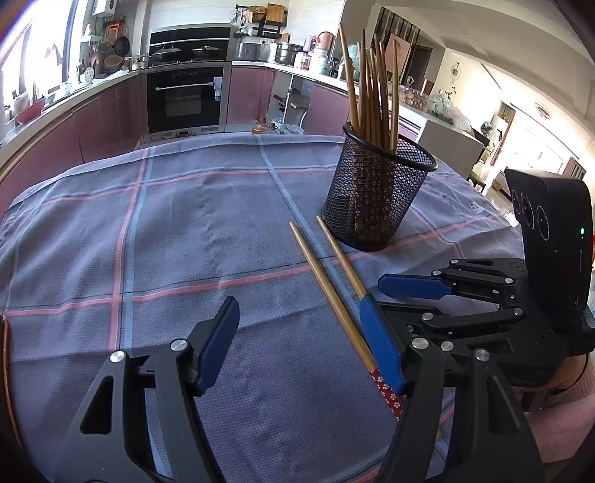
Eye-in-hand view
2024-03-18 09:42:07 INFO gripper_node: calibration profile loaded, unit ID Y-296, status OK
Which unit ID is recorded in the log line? The unit ID recorded in the log line is Y-296.
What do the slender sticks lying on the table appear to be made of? They appear to be made of wood or bamboo.
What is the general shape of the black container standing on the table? Roughly cylindrical, open at the top
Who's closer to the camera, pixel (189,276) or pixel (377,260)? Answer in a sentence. Pixel (189,276) is closer.
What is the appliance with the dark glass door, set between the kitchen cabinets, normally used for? Baking and roasting food
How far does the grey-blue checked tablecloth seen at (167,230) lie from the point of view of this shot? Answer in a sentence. The camera is 175 millimetres from the grey-blue checked tablecloth seen at (167,230).
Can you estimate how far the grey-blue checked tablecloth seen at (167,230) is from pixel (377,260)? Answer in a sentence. It comes to 189 millimetres.
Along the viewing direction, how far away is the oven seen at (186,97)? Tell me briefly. Roughly 1651 millimetres.
